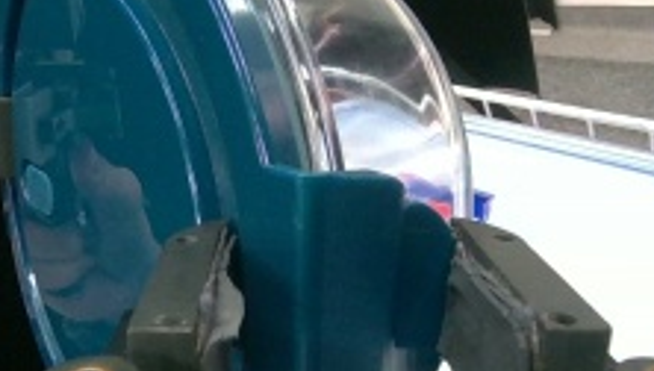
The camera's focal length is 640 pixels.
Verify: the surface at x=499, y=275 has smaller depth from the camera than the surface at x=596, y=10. Yes.
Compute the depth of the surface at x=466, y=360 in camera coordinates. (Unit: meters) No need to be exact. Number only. 0.09
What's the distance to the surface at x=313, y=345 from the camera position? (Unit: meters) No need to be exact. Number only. 0.09
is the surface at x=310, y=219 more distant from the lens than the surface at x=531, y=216 No.
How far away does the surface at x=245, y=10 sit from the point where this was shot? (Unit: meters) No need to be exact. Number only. 0.09
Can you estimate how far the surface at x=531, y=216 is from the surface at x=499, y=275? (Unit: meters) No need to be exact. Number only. 0.14
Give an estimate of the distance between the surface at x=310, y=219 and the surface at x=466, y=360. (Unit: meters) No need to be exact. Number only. 0.03
